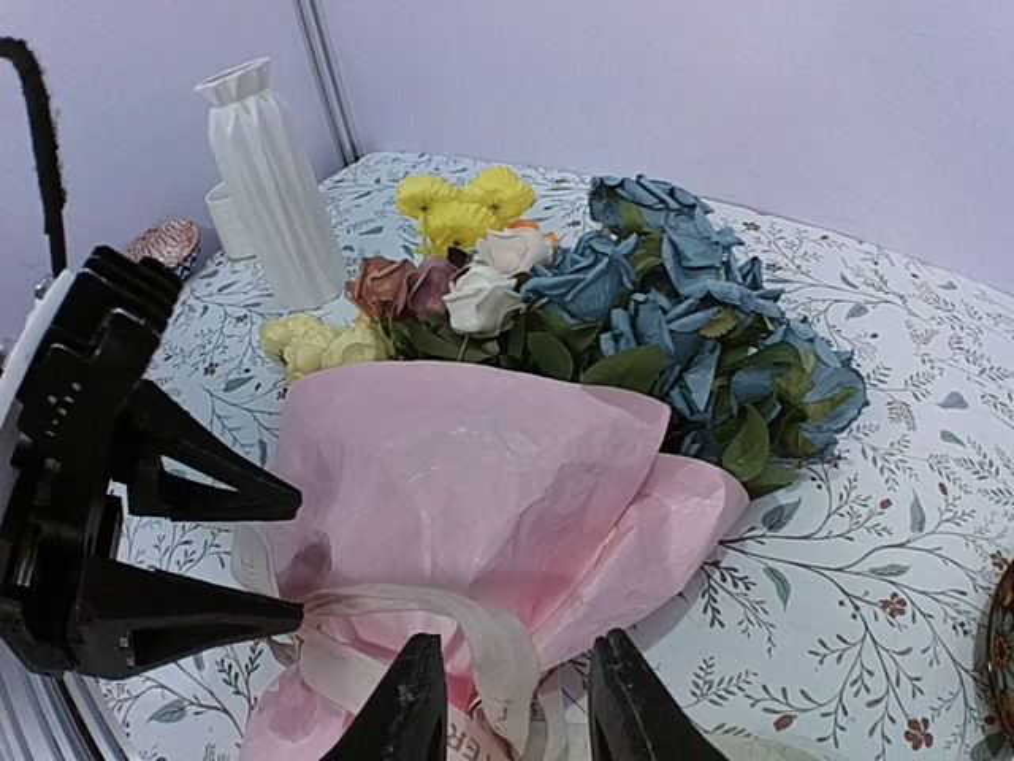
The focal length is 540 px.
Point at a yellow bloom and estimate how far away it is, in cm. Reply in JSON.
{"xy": [498, 189], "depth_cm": 45.1}
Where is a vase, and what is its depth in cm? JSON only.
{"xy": [259, 151], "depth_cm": 39.0}
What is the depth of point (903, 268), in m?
0.43
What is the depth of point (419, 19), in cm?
59.5
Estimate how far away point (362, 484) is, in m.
0.22
